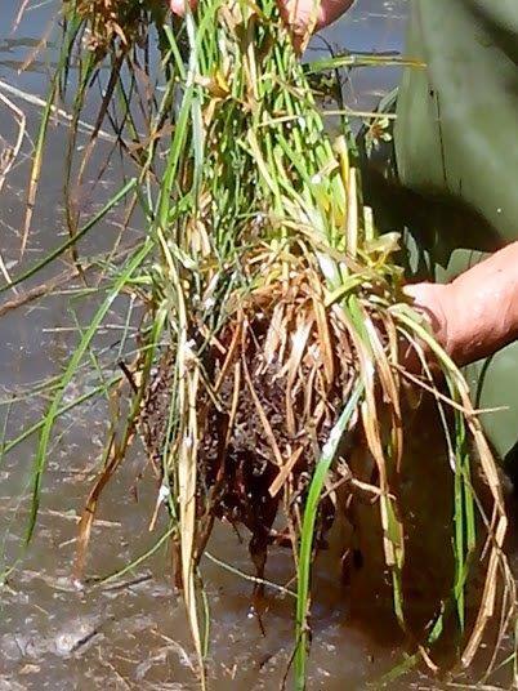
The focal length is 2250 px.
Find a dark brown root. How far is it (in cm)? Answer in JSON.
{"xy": [260, 422], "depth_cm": 159.4}
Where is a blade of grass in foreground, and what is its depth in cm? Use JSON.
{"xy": [70, 377], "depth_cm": 158.1}
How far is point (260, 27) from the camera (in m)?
1.663
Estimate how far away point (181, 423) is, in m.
1.579
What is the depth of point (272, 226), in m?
1.611
